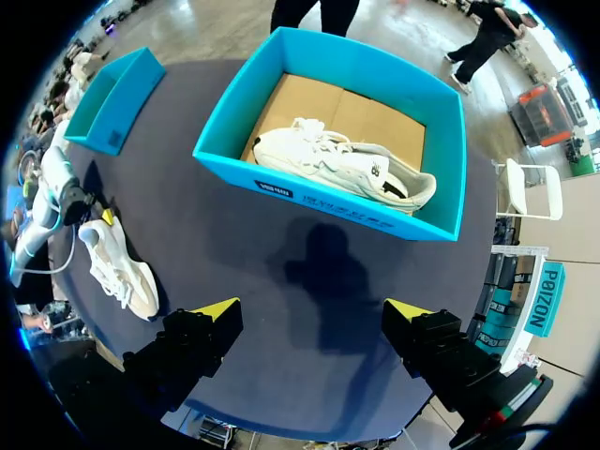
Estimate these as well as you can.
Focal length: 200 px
[request] Depth of the point at (x=154, y=163) from the viewer?
[reply] about 323 millimeters
[request] Work out whether the point at (x=289, y=314) or the point at (x=391, y=214) is the more distant one.
[reply] the point at (x=289, y=314)
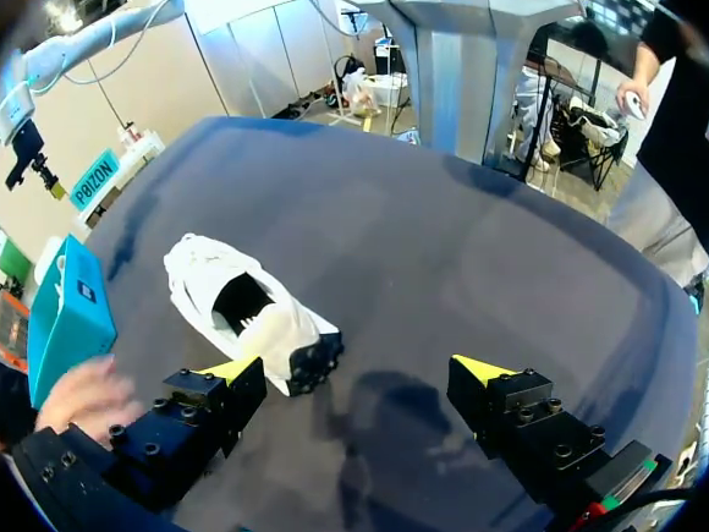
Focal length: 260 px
[request] Depth of the point at (x=391, y=412) from the viewer?
[reply] about 228 millimeters
[request] Work out whether the point at (x=393, y=373) or the point at (x=334, y=97) is the more distant one.
[reply] the point at (x=334, y=97)
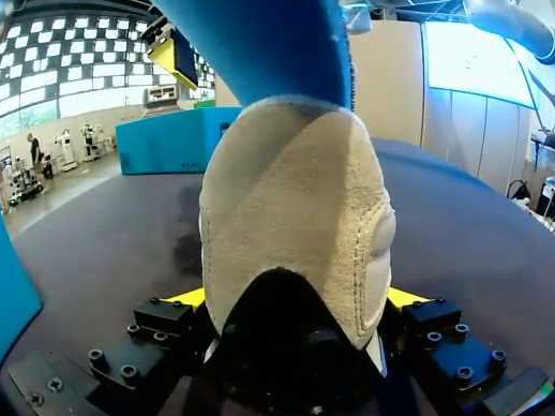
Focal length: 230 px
[request] Depth of the point at (x=451, y=91) from the viewer?
[reply] about 1378 millimeters
[request] Work out whether the point at (x=175, y=291) or the point at (x=398, y=145) is the more distant one.
[reply] the point at (x=398, y=145)
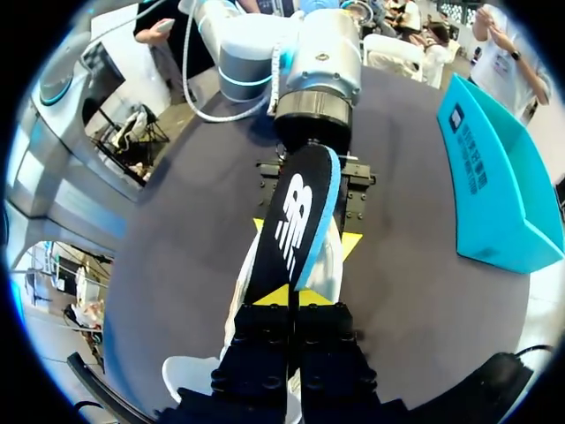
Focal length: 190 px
[request] Depth of the point at (x=446, y=242) from the viewer?
[reply] about 213 millimeters
[request] Work out whether the point at (x=346, y=143) or the point at (x=224, y=161) is the more distant one.
[reply] the point at (x=224, y=161)
